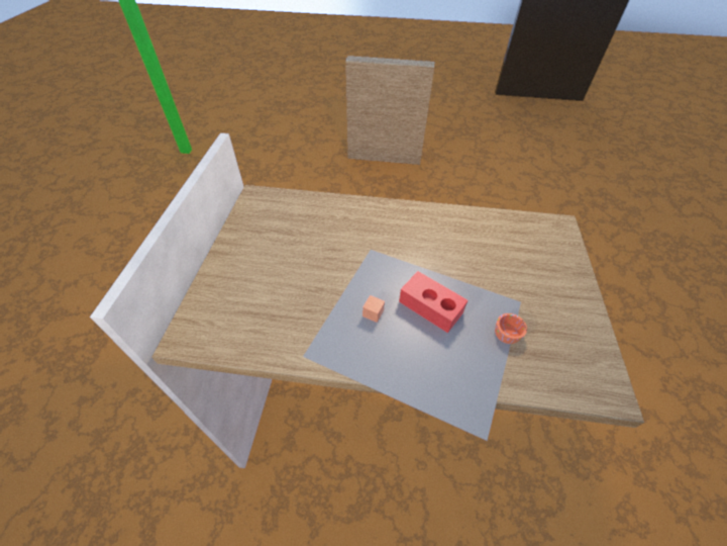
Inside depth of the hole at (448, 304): 2.9 centimeters
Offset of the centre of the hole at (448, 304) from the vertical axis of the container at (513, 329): 12.2 centimeters
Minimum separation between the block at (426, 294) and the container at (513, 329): 6.2 centimeters
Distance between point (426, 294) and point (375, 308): 10.9 centimeters
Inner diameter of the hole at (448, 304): 3.0 centimeters
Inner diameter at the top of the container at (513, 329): 4.6 centimeters
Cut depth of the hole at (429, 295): 1.6 centimeters
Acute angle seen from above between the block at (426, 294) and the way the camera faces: 52°
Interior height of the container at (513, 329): 2.4 centimeters
